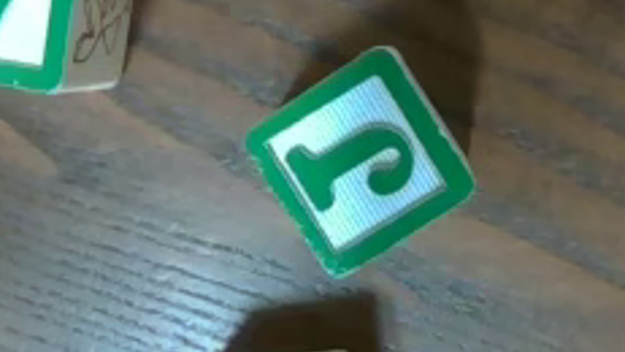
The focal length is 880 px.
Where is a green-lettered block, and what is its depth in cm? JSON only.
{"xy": [358, 155], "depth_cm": 15.0}
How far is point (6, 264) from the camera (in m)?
0.18
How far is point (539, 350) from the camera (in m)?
0.18
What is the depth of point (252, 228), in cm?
18.2
